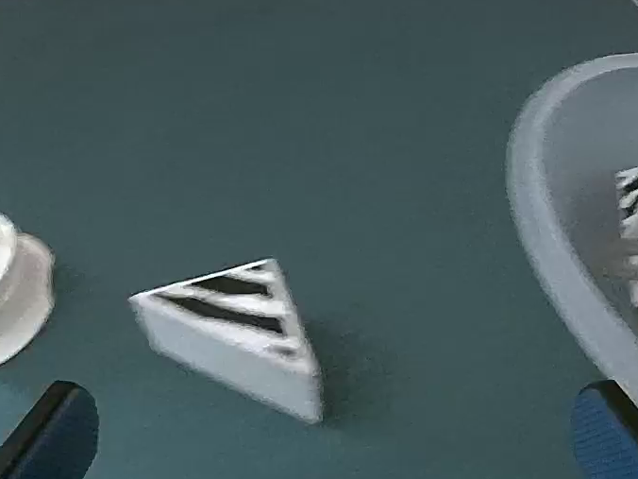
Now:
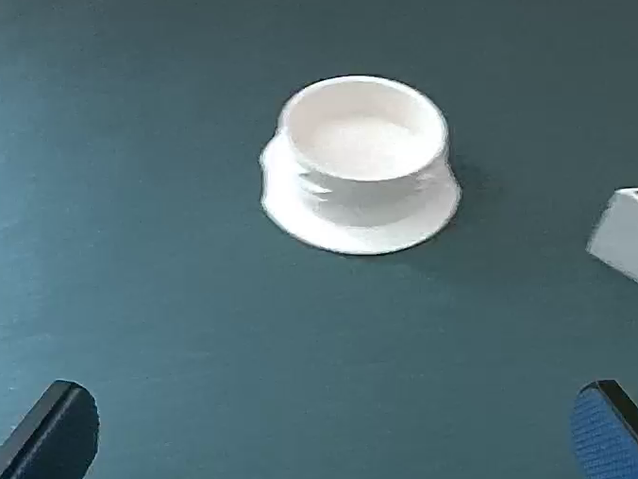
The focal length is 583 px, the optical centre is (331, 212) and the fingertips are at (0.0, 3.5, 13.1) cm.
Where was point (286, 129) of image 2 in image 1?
out of view
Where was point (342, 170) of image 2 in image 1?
out of view
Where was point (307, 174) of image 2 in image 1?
out of view
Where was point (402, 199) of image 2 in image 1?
out of view
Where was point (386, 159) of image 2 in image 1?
out of view
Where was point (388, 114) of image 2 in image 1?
out of view
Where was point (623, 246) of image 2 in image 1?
[173, 344]
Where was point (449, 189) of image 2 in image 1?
[42, 300]
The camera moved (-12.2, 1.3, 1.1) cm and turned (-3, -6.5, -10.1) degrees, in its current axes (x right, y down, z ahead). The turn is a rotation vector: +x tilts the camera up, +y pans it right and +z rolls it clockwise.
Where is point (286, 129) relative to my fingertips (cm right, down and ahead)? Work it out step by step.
Match in image 1: out of view, so can't triangulate
Depth ≈ 17.3 cm
Right of the camera = (x - centre x) · depth / focal length = (286 - 331) · 17.3 / 583 = -1.3 cm
Down from the camera = (y - centre y) · depth / focal length = (129 - 212) · 17.3 / 583 = -2.5 cm
Offset = (right, down, depth) - fingertips = (-1.3, -2.5, 17.3) - (0.0, 3.5, 13.1) = (-1.3, -6.0, 4.2) cm
If I closed now, would that point be between the fingertips? no
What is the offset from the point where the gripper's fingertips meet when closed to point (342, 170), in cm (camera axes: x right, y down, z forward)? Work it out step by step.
Match in image 1: out of view, so can't triangulate
Depth ≈ 17.3 cm
Right of the camera = (x - centre x) · depth / focal length = (342 - 331) · 17.3 / 583 = 0.3 cm
Down from the camera = (y - centre y) · depth / focal length = (170 - 212) · 17.3 / 583 = -1.2 cm
Offset = (right, down, depth) - fingertips = (0.3, -1.2, 17.3) - (0.0, 3.5, 13.1) = (0.3, -4.7, 4.2) cm
If I closed now, would that point be between the fingertips? no
